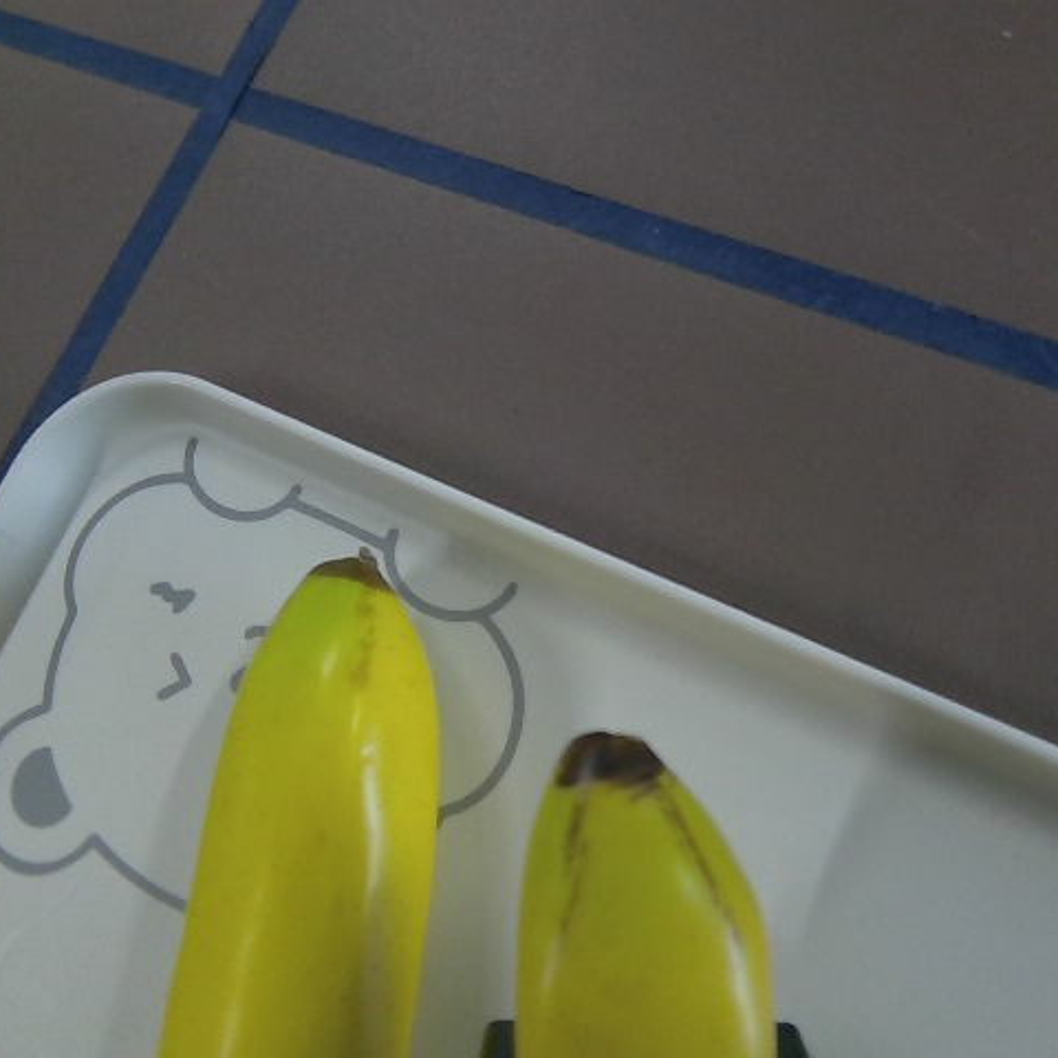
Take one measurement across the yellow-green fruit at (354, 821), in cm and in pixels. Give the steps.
Physical size ≈ 3.9 cm
Edge pixels: (211, 797), (435, 835)
Apparent size = √((435 − 211)² + (835 − 797)²) = 227 px
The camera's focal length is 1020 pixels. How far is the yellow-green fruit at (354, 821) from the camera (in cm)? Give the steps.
Depth = focal length × physical size / apparent size = 1020 × 3.9 / 227 = 17.5 cm
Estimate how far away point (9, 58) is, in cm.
28.0
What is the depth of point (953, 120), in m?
0.215
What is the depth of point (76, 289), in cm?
25.5
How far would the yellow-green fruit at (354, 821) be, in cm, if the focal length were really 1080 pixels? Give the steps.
Depth = focal length × physical size / apparent size = 1080 × 3.9 / 227 = 18.6 cm
